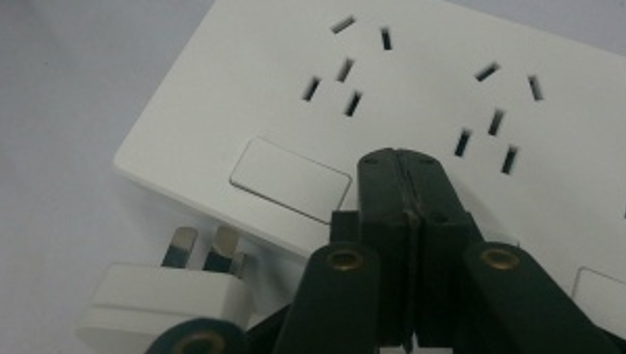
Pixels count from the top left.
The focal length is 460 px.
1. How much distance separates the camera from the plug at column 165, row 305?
About 10.3 centimetres
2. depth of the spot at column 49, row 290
About 14.4 centimetres
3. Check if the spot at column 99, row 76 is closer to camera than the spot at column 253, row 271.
Nope
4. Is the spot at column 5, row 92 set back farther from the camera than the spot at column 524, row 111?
Yep
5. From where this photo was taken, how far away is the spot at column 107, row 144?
About 15.8 centimetres
